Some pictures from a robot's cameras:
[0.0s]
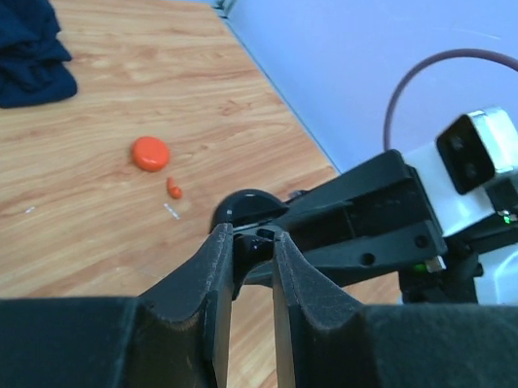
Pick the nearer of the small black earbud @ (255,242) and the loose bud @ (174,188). The small black earbud.
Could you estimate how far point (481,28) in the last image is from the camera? Roughly 0.62 m.
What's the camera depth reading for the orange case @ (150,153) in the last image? Roughly 0.48 m.
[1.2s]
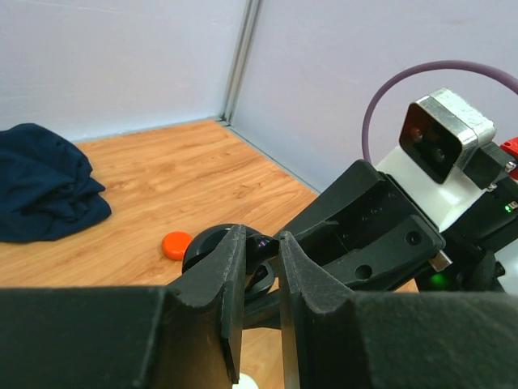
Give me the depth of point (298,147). Roughly 0.85 m.
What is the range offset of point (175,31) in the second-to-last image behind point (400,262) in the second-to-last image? Roughly 0.47 m.
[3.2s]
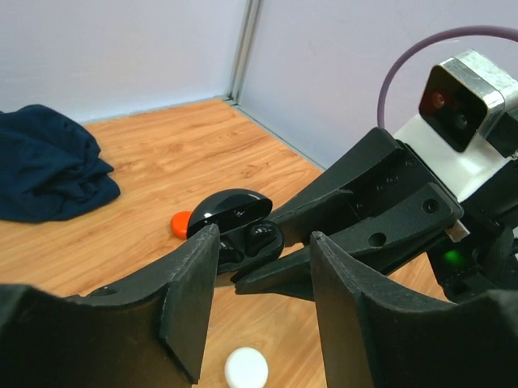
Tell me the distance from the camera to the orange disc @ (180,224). Roughly 0.48 m.
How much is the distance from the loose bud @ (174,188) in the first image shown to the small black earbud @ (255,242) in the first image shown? Roughly 0.36 m.
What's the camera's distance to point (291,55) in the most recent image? Roughly 0.78 m.
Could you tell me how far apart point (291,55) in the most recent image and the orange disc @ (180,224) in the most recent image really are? Roughly 0.54 m.
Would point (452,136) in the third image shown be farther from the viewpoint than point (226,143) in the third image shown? No.
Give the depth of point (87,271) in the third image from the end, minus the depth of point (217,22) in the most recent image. -0.37 m.
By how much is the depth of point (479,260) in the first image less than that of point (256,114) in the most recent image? 0.60 m.
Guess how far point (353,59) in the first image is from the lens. Roughly 0.76 m.
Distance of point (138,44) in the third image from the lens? Roughly 0.64 m.
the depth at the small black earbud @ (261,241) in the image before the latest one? Roughly 0.14 m.
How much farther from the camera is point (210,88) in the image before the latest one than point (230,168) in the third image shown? 0.21 m.
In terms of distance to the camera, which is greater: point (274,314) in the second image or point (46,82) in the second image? Point (46,82) in the second image.
